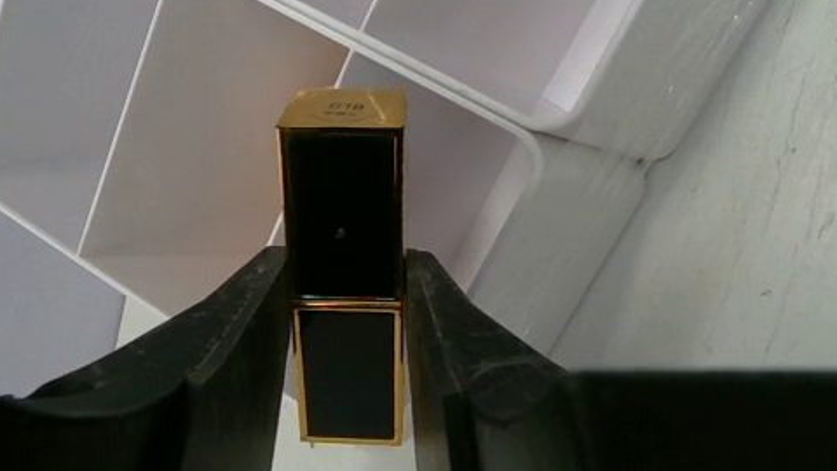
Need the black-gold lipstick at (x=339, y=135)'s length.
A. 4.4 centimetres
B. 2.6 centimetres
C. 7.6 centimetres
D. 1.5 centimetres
C
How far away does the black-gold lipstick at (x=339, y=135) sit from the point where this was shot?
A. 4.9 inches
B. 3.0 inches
A
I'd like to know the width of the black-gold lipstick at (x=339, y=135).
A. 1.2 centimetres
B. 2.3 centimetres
B
